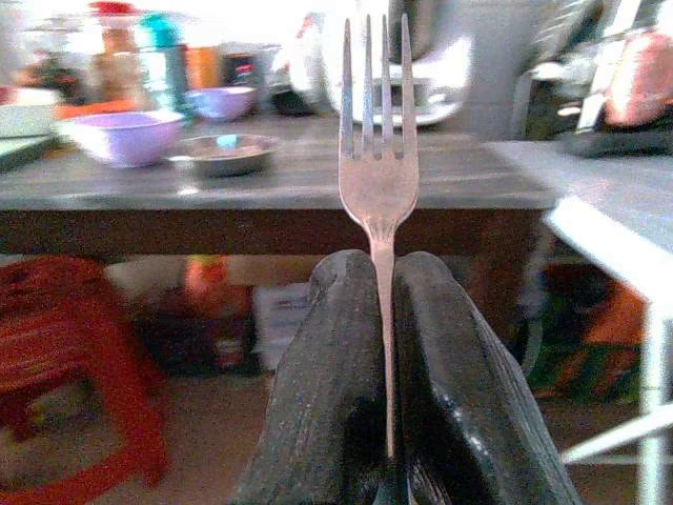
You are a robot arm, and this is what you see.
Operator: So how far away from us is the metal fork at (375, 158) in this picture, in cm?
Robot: Looks like 12.3 cm.
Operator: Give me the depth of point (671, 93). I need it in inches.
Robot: 26.7 in or so.
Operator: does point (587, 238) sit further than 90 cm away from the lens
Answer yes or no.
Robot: No.
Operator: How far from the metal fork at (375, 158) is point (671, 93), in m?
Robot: I'd say 0.796 m.
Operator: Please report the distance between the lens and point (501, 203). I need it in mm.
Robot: 473 mm or so.
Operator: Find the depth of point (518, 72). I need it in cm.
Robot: Looks like 93.0 cm.
